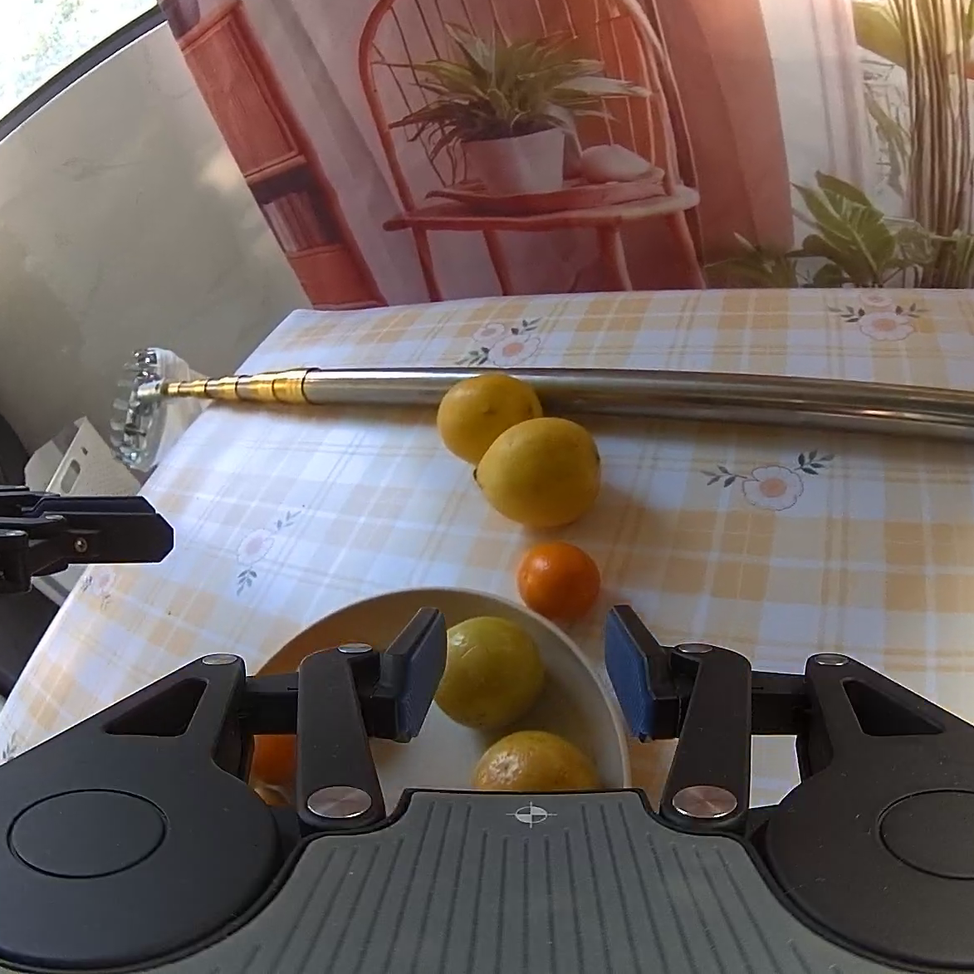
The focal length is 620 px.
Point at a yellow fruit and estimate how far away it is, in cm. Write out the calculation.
Pixel: (540, 469)
Edges: (475, 472), (599, 472)
Span in pixels = 599 - 475 = 124 px
Physical span ≈ 6.2 cm
Depth = focal length · physical span / span in pixels = 620 · 6.2 / 124 = 31.0 cm
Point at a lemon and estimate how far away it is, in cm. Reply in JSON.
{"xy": [490, 687], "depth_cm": 22.8}
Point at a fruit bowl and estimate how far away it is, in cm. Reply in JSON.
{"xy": [577, 709], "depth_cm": 23.7}
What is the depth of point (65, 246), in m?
1.00
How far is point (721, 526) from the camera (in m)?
0.30
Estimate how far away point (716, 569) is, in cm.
28.0
